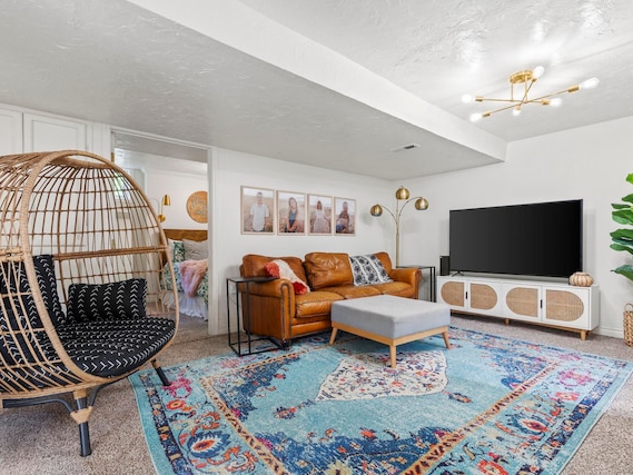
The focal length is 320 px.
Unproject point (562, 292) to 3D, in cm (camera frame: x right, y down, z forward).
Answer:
(269, 60, 356)

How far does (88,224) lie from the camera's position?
295 cm

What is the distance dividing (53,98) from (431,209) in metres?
4.84

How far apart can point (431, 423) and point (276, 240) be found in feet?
9.70

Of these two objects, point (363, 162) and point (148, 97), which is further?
point (363, 162)

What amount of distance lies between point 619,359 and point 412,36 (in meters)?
3.22

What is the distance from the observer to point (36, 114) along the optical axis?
2774mm

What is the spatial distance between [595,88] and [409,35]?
1973 millimetres

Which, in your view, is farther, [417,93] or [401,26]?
[417,93]

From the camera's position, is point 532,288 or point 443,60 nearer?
point 443,60

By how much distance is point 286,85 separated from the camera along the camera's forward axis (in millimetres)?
2279

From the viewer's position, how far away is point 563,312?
355 centimetres

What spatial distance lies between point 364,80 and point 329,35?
0.51m

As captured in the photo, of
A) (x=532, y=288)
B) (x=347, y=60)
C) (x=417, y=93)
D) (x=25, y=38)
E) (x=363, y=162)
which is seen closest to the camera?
(x=25, y=38)

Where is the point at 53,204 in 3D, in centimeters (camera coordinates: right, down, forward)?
(-222, -28, 274)

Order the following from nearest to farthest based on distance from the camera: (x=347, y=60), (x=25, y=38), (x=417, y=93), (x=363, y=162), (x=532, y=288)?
(x=25, y=38) < (x=347, y=60) < (x=417, y=93) < (x=532, y=288) < (x=363, y=162)

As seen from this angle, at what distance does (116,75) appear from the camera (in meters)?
2.16

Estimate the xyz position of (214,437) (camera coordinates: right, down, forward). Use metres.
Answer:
(-0.55, 1.07, 1.74)

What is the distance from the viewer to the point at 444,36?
214 centimetres

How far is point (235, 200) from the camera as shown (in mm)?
3969

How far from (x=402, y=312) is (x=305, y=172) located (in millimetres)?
2586

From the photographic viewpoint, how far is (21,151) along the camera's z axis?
8.89 feet

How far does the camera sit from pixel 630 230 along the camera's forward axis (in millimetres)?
3169
